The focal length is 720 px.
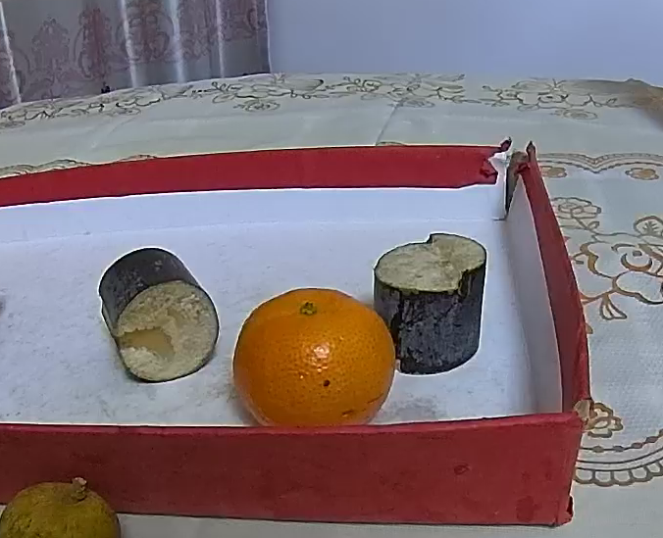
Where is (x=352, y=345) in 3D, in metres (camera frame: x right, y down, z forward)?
(0.005, 0.020, 0.187)

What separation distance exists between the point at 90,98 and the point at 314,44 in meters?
0.715

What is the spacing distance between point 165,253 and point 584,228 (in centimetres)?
18.8

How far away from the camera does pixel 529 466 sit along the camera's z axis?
154mm

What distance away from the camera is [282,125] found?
0.501 metres

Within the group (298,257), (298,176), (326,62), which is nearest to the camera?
(298,257)

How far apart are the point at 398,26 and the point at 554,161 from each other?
2.849 ft

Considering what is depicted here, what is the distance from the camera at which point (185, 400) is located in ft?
0.731

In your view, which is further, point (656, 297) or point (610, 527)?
point (656, 297)

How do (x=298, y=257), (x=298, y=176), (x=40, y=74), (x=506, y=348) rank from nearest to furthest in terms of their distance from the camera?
1. (x=506, y=348)
2. (x=298, y=257)
3. (x=298, y=176)
4. (x=40, y=74)

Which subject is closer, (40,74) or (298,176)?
(298,176)

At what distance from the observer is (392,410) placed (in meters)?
0.208

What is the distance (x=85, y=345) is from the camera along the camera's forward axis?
0.256 m

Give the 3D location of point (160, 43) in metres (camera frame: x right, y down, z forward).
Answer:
(-0.309, -0.413, 1.259)

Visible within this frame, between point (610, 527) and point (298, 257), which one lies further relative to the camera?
point (298, 257)

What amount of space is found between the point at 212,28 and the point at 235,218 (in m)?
1.114

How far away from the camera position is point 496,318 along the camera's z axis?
0.820 ft

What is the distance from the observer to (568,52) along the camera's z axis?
106.1 centimetres

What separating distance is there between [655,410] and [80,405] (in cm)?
18.0

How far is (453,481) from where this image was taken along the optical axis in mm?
158

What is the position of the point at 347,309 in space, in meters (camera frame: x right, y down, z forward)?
(0.004, 0.011, 0.195)

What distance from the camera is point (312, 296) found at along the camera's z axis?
199 mm

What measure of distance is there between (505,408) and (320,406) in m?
0.058
